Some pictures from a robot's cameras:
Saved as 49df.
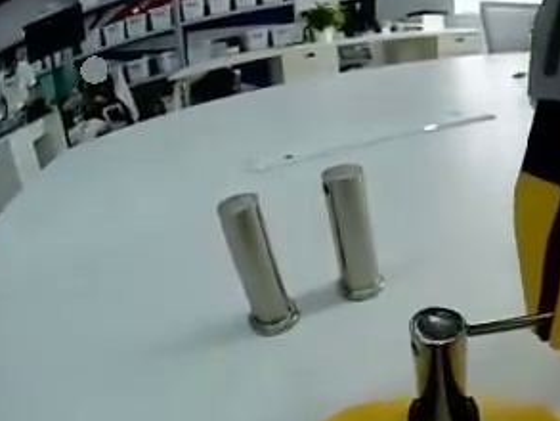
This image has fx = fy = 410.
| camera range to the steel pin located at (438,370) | 8.9cm |
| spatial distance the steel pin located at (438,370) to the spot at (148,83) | 521.1cm |
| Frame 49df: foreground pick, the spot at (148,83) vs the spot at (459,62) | The spot at (459,62) |
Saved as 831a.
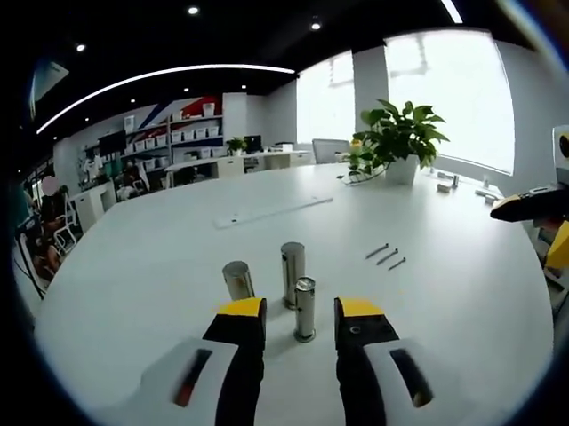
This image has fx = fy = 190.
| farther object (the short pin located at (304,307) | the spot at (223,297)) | The spot at (223,297) |
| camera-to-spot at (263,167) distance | 411.5cm |
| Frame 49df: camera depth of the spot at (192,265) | 27.4cm |
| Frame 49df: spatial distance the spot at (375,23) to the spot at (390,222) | 377.6cm |
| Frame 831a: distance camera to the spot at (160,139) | 361.9cm |
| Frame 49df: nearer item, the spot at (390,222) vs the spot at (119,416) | The spot at (119,416) |
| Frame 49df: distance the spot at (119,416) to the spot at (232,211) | 11.2cm |
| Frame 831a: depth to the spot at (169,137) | 372.0cm |
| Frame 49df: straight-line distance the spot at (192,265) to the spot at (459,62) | 93.5cm |
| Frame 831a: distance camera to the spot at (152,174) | 358.2cm |
